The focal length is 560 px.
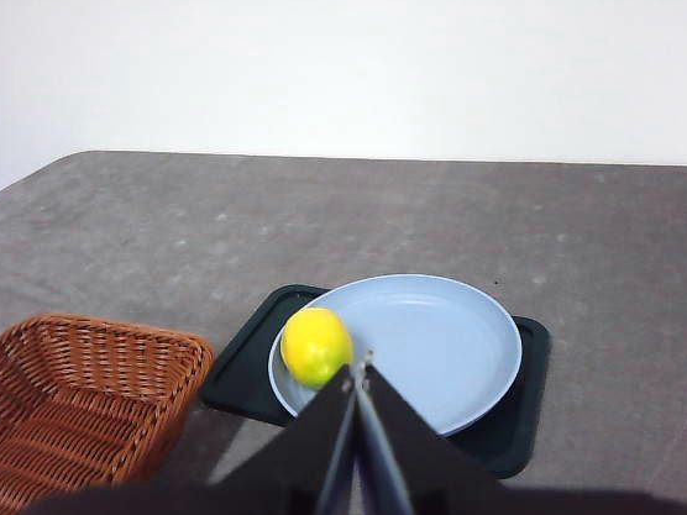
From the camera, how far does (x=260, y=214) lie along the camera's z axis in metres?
0.733

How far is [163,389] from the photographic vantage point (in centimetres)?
44.5

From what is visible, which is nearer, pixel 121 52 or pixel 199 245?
pixel 199 245

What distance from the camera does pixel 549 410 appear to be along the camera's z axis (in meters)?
0.406

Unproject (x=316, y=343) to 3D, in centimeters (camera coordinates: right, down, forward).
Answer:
(-2.0, 6.5, 41.7)

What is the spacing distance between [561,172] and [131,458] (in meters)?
0.608

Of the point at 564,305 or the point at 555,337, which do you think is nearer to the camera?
the point at 555,337

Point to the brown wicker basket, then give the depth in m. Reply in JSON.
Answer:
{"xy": [63, 398], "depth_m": 0.471}

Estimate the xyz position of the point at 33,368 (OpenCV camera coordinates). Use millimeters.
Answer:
(-257, 93, 469)

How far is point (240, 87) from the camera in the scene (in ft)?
2.817

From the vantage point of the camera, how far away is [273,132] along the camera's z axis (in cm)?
87.9

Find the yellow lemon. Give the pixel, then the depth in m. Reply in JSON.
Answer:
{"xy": [315, 345], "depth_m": 0.417}

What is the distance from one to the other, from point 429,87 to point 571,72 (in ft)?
0.584

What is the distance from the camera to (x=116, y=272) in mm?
658

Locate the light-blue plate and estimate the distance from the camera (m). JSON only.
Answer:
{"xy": [446, 347], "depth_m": 0.458}

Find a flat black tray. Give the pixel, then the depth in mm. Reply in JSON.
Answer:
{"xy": [242, 360], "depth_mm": 492}

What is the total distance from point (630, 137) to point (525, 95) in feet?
0.460

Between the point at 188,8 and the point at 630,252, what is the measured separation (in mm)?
679

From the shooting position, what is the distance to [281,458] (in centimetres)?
8.5

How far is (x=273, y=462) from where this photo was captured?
8.4cm

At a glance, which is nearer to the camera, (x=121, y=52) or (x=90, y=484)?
(x=90, y=484)
